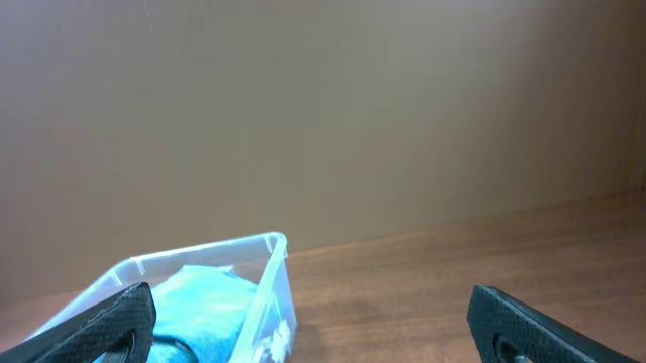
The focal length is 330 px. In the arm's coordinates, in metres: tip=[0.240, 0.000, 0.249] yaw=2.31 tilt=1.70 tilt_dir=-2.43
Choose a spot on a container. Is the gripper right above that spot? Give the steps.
Container: at (268, 292)
Where the gripper would land: below the picture
Gap right in the picture: about -0.087 m
Gap up in the picture: about 0.206 m
Picture right, in the arm's axes = (cos(yaw), sin(yaw)) = (cos(2.31), sin(2.31)) = (-0.674, 0.739)
Picture up, in the arm's axes = (-sin(yaw), cos(yaw)) = (-0.739, -0.674)
Move = gap right * picture right + gap up * picture up = -0.087 * (-0.674, 0.739) + 0.206 * (-0.739, -0.674) = (-0.094, -0.203) m
Target = tip + move = (0.240, 0.000) + (-0.094, -0.203) = (0.146, -0.203) m
Length of the move = sqrt((-0.094)^2 + (-0.203)^2) = 0.224 m
Lined up (within 0.02 m)? 0.224 >= 0.02, so no
